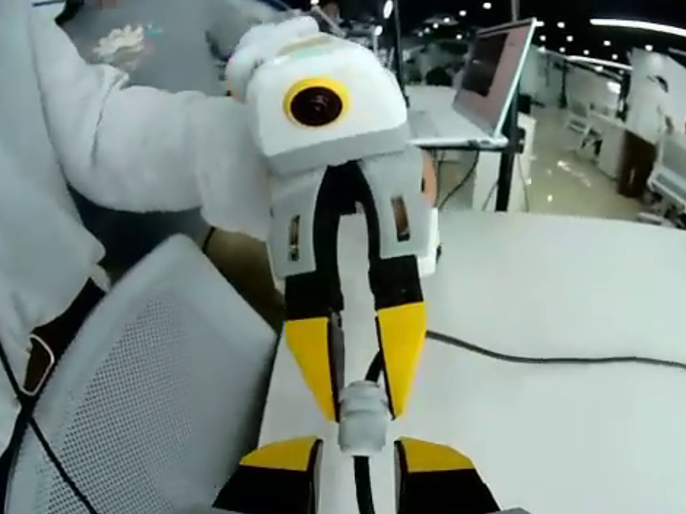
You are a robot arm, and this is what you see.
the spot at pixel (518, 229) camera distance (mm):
497
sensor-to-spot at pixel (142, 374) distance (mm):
211
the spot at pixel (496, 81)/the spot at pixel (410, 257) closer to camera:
spot at pixel (410, 257)
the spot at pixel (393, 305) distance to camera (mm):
131
